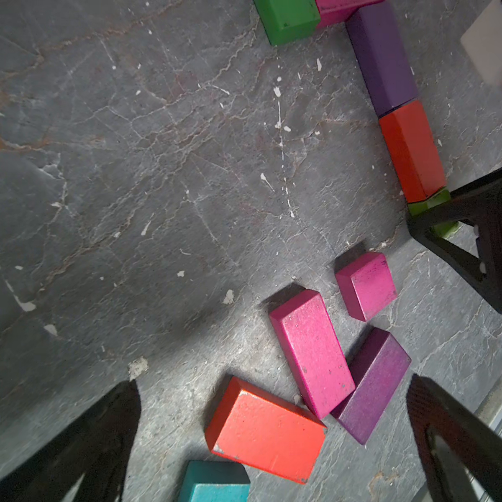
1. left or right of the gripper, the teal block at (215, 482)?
left
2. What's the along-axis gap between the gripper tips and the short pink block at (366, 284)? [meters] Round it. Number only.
0.08
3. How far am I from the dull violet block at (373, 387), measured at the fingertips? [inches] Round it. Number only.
4
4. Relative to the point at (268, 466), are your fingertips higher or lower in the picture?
Higher
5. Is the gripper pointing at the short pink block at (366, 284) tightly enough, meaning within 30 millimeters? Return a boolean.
False
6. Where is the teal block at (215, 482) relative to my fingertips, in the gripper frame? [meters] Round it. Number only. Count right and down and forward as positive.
(-0.03, 0.07, 0.01)
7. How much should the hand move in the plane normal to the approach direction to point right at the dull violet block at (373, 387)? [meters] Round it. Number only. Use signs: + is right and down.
(0.06, 0.07)
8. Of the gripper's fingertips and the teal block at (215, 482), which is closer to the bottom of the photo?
The teal block at (215, 482)
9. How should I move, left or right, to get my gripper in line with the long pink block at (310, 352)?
right
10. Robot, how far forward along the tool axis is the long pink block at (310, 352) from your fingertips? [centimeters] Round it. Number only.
5
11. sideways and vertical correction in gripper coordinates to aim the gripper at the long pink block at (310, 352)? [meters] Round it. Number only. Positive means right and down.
(0.02, 0.03)
